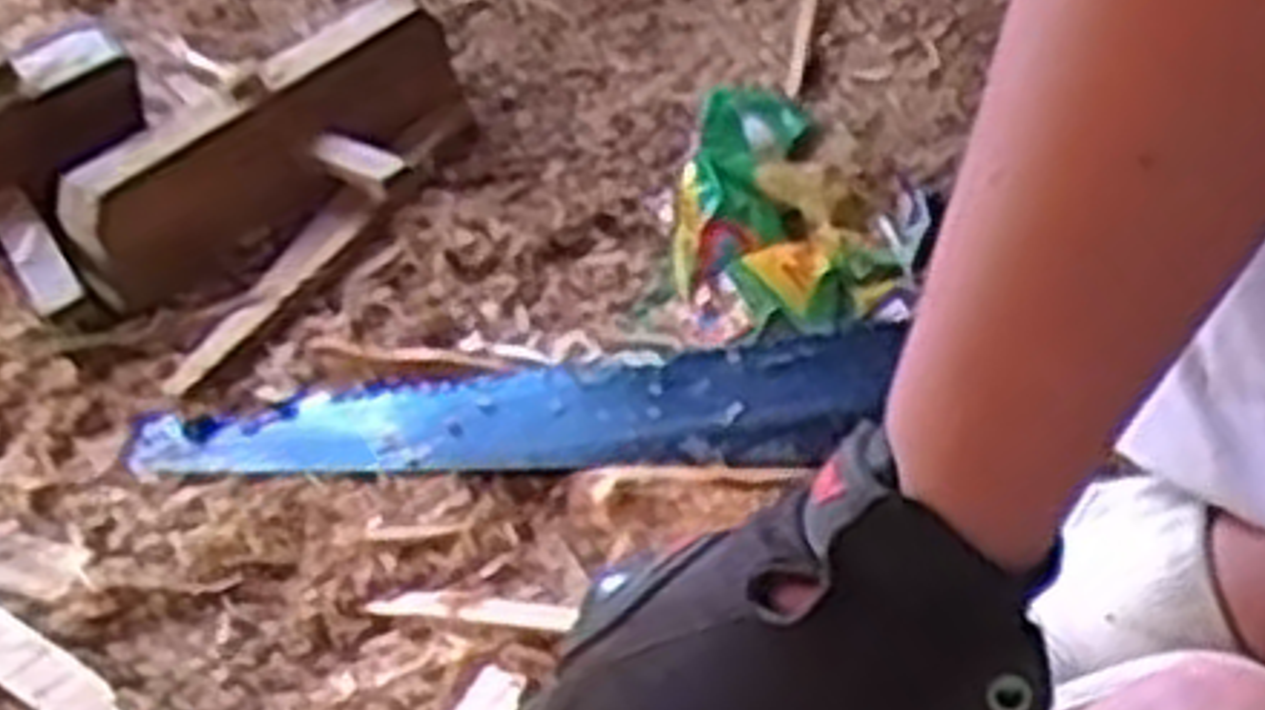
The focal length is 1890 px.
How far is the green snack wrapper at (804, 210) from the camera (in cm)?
82.5
